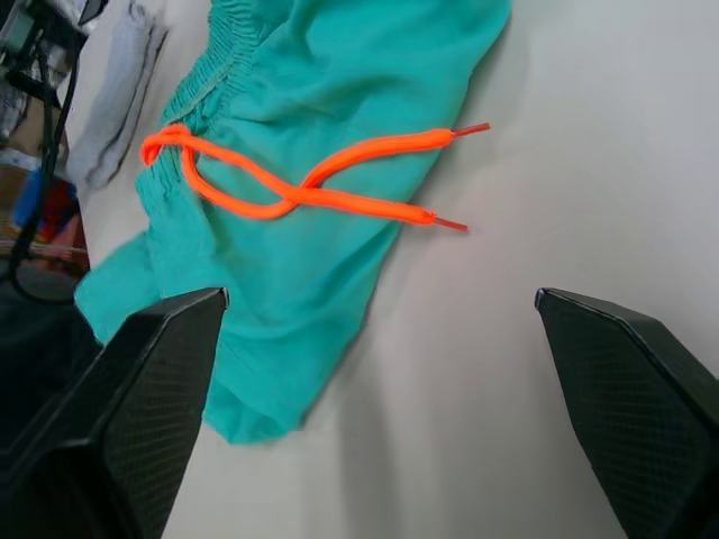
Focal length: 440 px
Along the camera's viewing axis, the spot at pixel (255,459) is 171 mm out.
The range from the camera to the sock at (118,97) is 405 mm.
The depth of the spot at pixel (497,426) is 116 mm.
Taking depth into account, the sock at (118,97) and the spot at pixel (420,331) are 401 mm apart.
A string stretched from the spot at pixel (194,106) to the spot at pixel (406,480) would measure 220 mm.
The camera's distance to the spot at pixel (194,106) comes out to 246 mm.
The distance from the spot at pixel (255,459) to the spot at pixel (594,93) is 172 mm.
